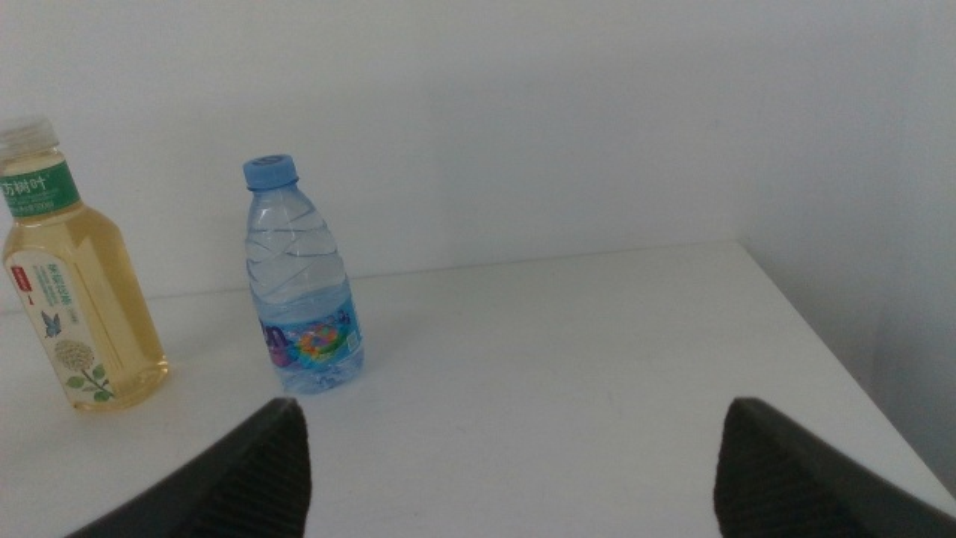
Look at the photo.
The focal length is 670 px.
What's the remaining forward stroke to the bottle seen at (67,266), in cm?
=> 31.6 cm ahead.
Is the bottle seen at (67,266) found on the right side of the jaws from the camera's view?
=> no
